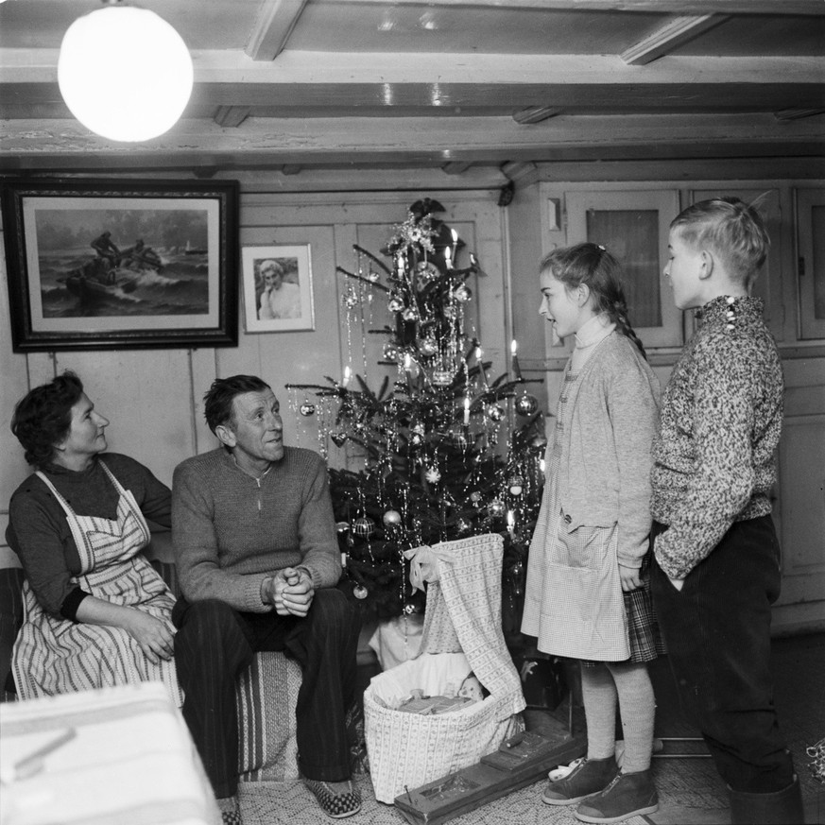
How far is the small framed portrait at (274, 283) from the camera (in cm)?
384.0
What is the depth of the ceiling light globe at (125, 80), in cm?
172.4
